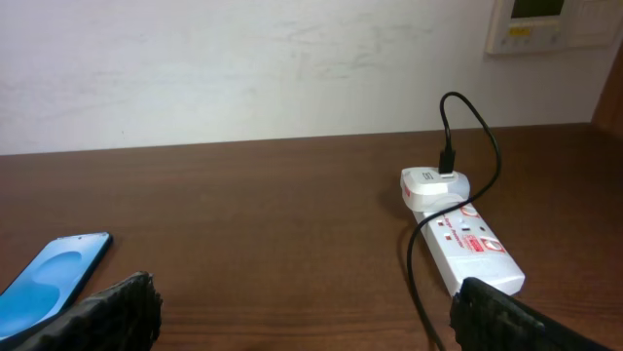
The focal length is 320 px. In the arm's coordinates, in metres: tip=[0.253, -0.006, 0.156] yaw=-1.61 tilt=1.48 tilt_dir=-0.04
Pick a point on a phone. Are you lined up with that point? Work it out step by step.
Phone: at (42, 292)
Where the gripper would land if lowered vertically: below the picture
Gap right in the picture ≈ -0.274 m
Gap up in the picture ≈ 0.144 m
Picture right, in the arm's axes = (cos(yaw), sin(yaw)) = (cos(-1.61), sin(-1.61)) = (-0.039, -0.999)
Picture up, in the arm's axes = (-sin(yaw), cos(yaw)) = (0.999, -0.039)
Move = gap right * picture right + gap up * picture up = -0.274 * (-0.039, -0.999) + 0.144 * (0.999, -0.039) = (0.155, 0.268) m
Goal = tip + move = (0.253, -0.006) + (0.155, 0.268) = (0.408, 0.262) m
Distance to move = sqrt(0.155^2 + 0.268^2) = 0.310 m
Lined up (within 0.02 m)? 0.310 >= 0.02, so no
